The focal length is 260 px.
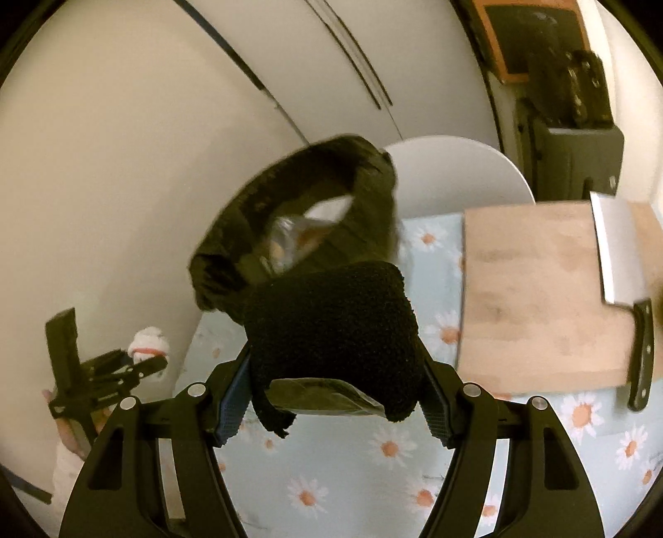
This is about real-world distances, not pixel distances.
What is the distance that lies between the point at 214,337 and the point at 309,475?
0.369m

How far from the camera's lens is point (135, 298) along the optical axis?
1.561 feet

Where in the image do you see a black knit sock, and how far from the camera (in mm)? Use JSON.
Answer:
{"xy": [332, 323], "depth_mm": 89}

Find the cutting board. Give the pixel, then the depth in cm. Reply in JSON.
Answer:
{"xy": [535, 298], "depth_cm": 21.3}

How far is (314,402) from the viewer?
82mm

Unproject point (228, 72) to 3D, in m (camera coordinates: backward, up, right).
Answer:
(-0.809, 0.913, -0.460)

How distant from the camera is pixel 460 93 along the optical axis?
81.0 cm

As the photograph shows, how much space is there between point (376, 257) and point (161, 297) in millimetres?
559

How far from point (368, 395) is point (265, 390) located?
0.038 m

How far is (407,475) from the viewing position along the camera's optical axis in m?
0.201

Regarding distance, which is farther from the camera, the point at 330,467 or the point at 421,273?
the point at 421,273

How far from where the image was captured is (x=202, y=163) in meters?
0.641

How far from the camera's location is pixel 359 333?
8.5 cm

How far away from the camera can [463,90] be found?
791 millimetres

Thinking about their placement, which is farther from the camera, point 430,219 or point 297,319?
point 430,219

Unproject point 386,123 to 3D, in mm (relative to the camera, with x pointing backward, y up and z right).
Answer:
(-1084, 749, 279)

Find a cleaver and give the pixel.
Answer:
(620, 257)

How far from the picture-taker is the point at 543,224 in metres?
0.241

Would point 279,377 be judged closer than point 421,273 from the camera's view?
Yes

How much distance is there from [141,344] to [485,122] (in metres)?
1.409
